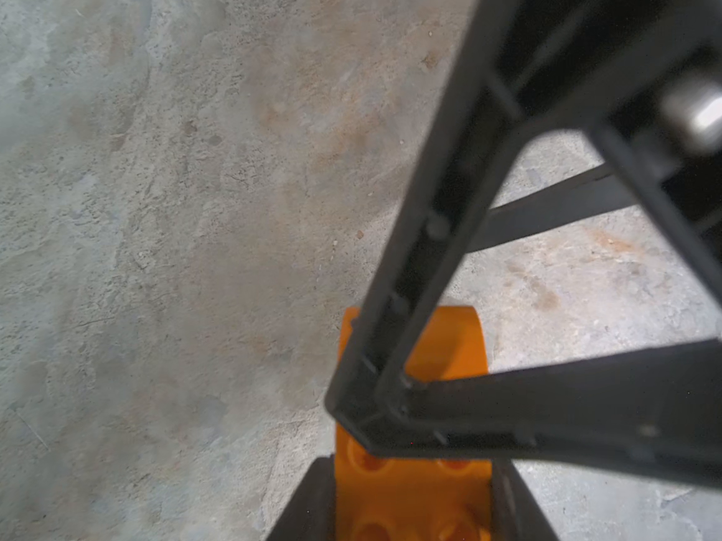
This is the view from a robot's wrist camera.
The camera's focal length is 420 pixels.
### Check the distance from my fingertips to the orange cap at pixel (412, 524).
0.7 inches.

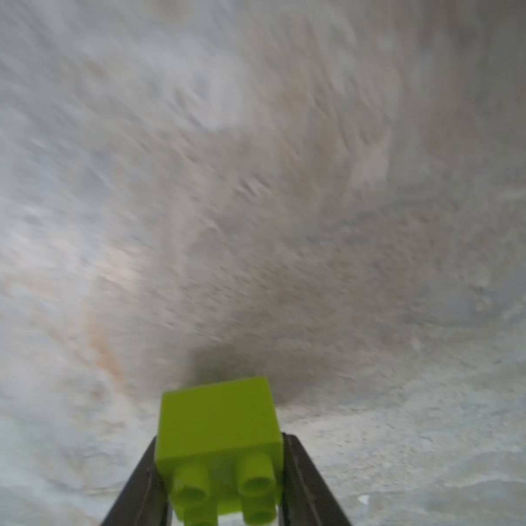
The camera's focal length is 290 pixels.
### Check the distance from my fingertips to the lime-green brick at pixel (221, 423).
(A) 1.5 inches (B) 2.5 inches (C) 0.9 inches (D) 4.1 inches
C

